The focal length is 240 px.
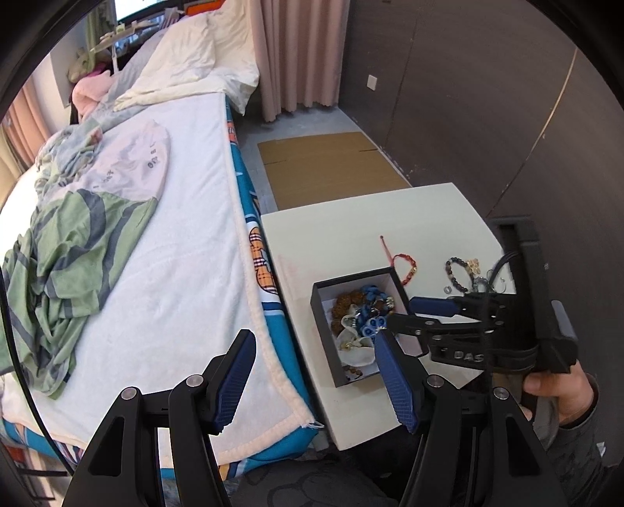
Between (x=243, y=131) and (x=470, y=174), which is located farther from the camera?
(x=243, y=131)

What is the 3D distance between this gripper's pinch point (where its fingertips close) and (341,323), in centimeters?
15.7

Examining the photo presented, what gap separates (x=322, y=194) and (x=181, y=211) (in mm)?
768

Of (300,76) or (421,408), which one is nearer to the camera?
(421,408)

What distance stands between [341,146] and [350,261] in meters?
1.170

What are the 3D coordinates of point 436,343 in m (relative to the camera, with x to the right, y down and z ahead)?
(0.088, 0.052, 0.152)

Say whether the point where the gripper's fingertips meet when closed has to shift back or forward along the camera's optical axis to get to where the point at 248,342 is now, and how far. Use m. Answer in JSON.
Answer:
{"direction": "back", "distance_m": 0.023}

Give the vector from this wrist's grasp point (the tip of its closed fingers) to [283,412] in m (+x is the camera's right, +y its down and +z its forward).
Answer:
(-0.034, 0.128, 0.110)

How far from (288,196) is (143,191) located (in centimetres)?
71.1

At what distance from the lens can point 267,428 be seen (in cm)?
23.0

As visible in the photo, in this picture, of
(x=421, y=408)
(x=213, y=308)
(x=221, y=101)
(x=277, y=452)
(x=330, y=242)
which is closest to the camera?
(x=421, y=408)

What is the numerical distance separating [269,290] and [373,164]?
112.9 centimetres

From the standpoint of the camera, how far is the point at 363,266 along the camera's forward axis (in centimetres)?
35.1

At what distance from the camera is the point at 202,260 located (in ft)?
1.097

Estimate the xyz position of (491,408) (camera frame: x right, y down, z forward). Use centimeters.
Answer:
(5.8, 4.5, 5.2)

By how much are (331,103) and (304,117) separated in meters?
0.248

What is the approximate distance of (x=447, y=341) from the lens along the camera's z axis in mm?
149

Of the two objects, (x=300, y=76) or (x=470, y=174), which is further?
(x=300, y=76)

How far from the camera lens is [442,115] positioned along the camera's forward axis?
749 mm

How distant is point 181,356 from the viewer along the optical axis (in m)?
0.263

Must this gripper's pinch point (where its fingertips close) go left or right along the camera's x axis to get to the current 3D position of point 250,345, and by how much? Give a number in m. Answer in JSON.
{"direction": "left", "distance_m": 0.030}

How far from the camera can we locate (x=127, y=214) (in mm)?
363

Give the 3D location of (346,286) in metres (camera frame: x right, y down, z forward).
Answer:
(0.040, 0.018, 0.290)

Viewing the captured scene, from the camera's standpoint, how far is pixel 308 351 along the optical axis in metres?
0.285

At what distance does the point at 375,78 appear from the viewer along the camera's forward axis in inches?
40.39

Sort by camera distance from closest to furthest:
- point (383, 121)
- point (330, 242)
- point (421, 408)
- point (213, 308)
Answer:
point (421, 408) < point (213, 308) < point (330, 242) < point (383, 121)

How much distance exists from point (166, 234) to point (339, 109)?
5.776ft
